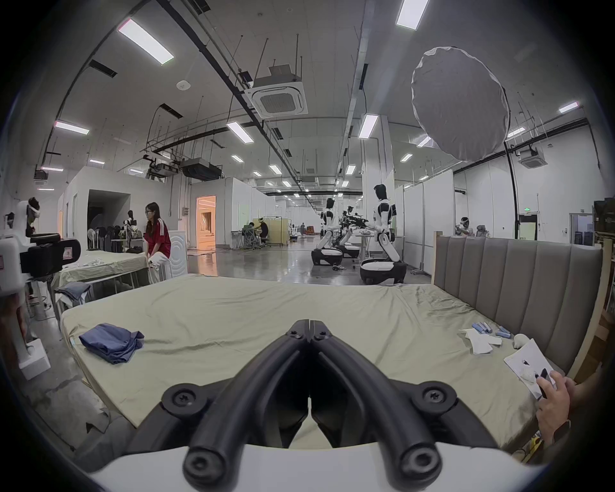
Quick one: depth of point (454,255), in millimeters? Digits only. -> 833
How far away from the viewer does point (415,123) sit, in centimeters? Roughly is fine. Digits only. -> 539
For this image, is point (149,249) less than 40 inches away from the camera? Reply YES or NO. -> NO
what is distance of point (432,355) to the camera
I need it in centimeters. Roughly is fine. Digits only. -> 40
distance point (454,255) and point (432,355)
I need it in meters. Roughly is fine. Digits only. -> 0.70
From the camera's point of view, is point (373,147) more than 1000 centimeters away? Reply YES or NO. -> NO
